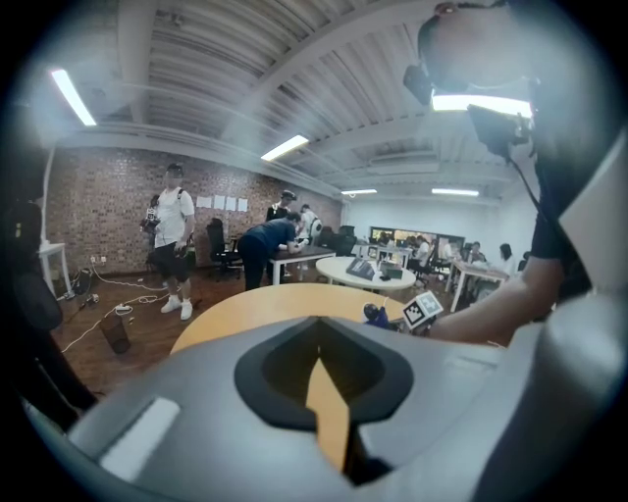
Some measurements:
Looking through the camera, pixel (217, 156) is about 8.1 ft away.
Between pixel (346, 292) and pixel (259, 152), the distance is 12.0 ft.
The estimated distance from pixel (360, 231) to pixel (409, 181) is 7.7 ft.
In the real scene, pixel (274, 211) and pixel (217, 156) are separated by 6.2 ft, point to point.
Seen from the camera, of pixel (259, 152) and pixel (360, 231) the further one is pixel (360, 231).
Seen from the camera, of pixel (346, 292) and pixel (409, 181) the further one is pixel (409, 181).
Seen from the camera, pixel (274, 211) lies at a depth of 7.4 ft.
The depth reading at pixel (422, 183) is 11.9 ft.
